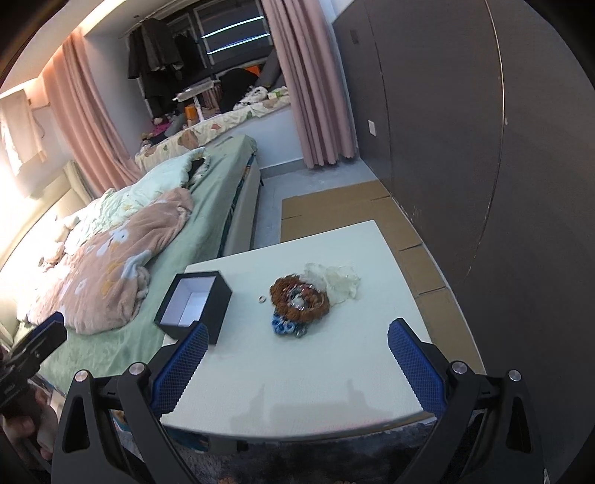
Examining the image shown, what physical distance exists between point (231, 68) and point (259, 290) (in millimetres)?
2719

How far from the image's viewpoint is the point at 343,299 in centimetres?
34.9

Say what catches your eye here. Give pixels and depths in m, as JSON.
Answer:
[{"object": "box", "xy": [193, 305], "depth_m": 0.413}]

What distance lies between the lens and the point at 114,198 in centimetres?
104.3

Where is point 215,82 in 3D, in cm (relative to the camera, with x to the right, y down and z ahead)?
(-71.7, -150.4, 147.7)

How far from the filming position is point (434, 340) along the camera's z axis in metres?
0.65

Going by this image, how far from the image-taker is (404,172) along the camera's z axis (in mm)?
994

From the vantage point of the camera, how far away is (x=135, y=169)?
1.65 m

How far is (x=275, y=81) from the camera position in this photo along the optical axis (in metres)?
1.51

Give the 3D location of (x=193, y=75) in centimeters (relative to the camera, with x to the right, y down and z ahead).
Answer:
(-121.5, -210.6, 185.8)

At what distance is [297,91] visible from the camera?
51.28 inches

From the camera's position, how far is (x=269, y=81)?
1514 millimetres

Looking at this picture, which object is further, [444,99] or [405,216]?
[405,216]

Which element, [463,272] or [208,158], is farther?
[208,158]

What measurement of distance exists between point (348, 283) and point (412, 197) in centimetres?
85.2

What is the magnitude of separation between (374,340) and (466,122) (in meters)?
0.63

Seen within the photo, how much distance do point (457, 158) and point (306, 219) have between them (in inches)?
35.89
